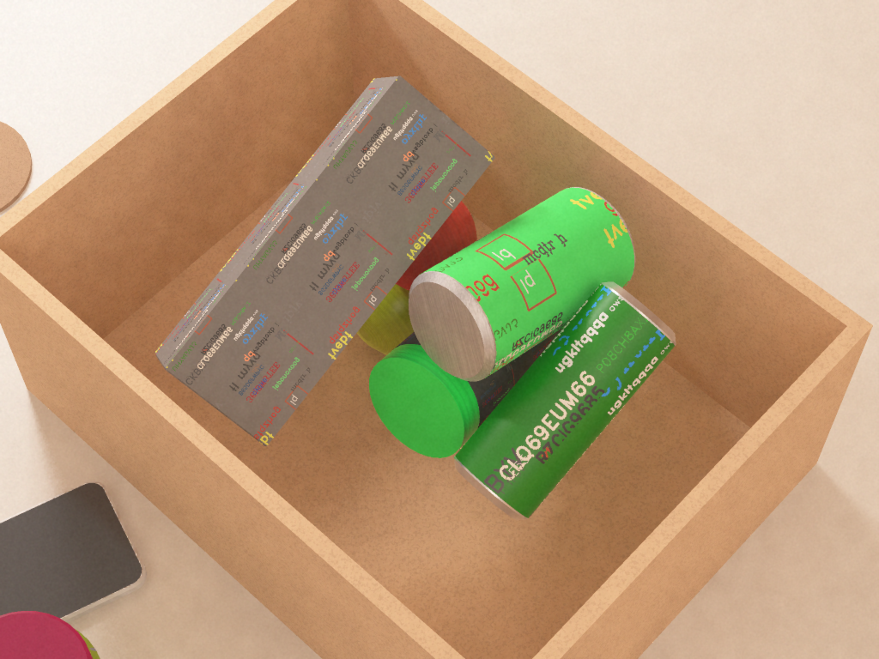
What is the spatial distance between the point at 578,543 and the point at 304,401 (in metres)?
0.195

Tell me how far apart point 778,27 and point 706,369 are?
308mm

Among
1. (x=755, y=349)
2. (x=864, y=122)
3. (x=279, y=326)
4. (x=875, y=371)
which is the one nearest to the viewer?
(x=279, y=326)

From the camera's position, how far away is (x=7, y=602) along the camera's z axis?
1.079 meters

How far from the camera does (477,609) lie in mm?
1083

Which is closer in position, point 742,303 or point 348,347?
point 742,303

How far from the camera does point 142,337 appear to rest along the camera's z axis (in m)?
1.177

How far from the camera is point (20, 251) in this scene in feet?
3.415

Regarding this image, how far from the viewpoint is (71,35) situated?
1.306 metres

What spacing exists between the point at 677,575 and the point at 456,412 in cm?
15.1

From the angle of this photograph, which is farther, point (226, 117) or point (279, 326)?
point (226, 117)

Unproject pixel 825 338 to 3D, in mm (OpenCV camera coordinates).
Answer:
(214, 5, 1012)

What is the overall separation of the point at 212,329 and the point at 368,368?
7.90 inches

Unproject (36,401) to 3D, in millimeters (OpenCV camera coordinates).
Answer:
(-255, 45, 1157)

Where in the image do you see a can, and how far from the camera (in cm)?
[565, 401], 97.8 cm

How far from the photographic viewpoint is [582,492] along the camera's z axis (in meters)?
1.122

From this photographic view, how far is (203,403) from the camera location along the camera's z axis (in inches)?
45.37

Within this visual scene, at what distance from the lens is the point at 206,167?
44.99 inches
